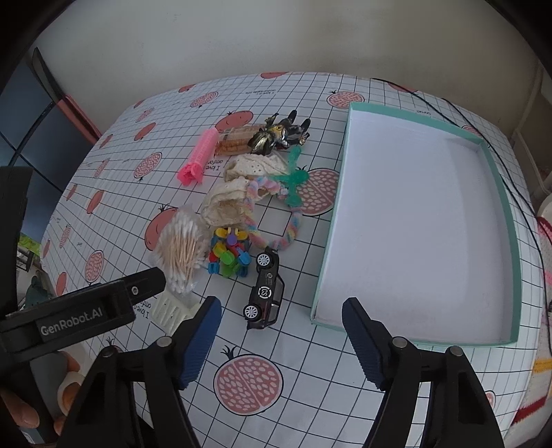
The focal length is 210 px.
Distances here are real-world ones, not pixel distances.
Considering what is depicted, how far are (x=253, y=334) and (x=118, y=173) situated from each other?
0.460m

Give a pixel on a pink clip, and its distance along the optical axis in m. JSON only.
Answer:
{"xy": [198, 157], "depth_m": 0.267}

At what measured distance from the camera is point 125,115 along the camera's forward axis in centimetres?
59.2

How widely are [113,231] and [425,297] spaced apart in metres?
0.444

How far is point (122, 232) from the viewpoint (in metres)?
0.276

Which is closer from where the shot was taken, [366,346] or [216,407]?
[366,346]

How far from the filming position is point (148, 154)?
35.4 centimetres

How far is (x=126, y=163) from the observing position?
1.222ft

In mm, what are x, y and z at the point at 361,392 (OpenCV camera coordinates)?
(70, 125, 136)

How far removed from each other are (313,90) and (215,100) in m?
0.218

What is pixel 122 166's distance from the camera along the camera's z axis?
372mm

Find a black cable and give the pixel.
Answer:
(517, 193)

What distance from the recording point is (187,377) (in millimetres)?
62

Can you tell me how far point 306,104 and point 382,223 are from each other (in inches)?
9.63

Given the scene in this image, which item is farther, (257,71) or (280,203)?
(257,71)

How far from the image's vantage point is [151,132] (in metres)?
0.403

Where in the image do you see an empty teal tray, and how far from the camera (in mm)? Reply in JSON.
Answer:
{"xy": [358, 107], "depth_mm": 240}

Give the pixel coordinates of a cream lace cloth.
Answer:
[238,183]

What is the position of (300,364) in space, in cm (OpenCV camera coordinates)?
(1.9, 10.2, 15.9)

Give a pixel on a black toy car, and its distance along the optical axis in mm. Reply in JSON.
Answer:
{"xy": [265, 289], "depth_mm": 164}

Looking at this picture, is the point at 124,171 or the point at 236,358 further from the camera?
the point at 124,171

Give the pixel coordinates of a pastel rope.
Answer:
(276, 238)

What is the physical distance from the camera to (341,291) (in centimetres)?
17.7
